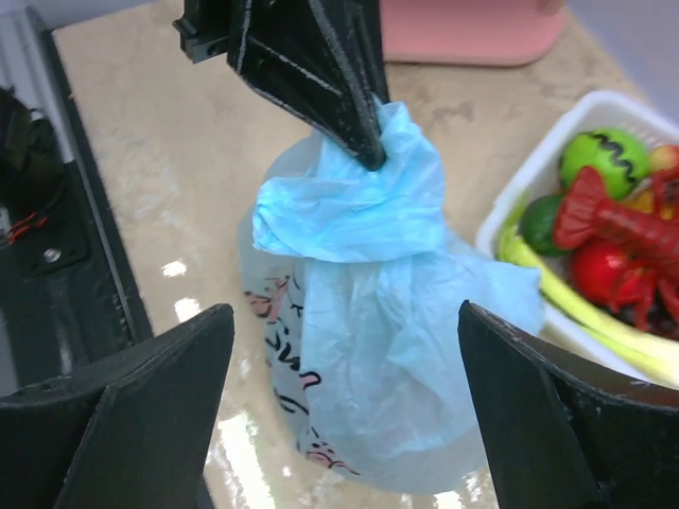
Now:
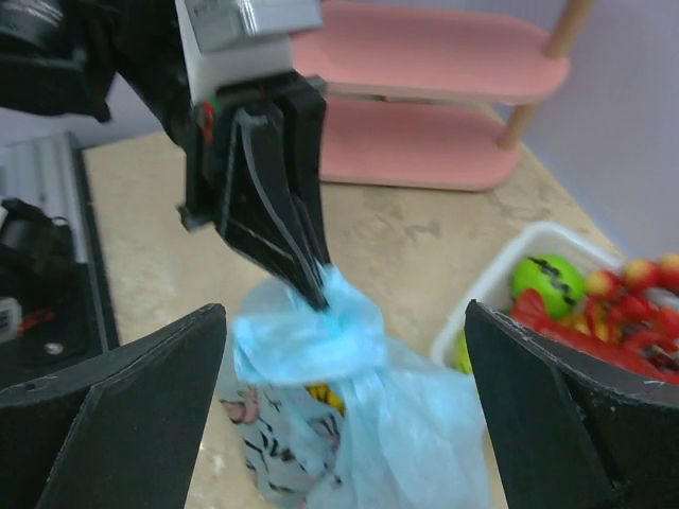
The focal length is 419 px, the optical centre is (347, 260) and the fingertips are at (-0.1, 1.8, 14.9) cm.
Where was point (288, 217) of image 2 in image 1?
[339, 25]
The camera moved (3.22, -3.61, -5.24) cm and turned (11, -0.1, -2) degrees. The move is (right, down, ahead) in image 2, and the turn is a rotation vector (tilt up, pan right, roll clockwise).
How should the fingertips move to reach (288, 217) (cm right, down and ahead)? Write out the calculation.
In image 1: (339, 25)
Lens distortion: small
Corrected for the turn = (339, 25) rotated by (-11, 0.1, 2) degrees = (347, 121)
Disparity in y = 121 - 217 = -96 px
Pixels from centre = 121 - 260 = -139 px
Depth = (focal length * move down - pixels from centre * move ahead) / disparity = (419 * (-3.61) - (-139) * (-5.24)) / (-96) = (-1512.59 - 728.36) / (-96) = -2240.95 / (-96) = 23.3 cm
Right of the camera = (x - centre x) * depth / focal length = (288 - 347) * 23.3 / 419 = -3.3 cm
Down from the camera = (y - centre y) * depth / focal length = (217 - 260) * 23.3 / 419 = -2.4 cm
From the fingertips = (right, down, depth) - fingertips = (-3.3, -2.4, 23.3) - (-0.1, 1.8, 14.9) = (-3.2, -4.2, 8.4) cm
Would the fingertips close on that exact spot? no
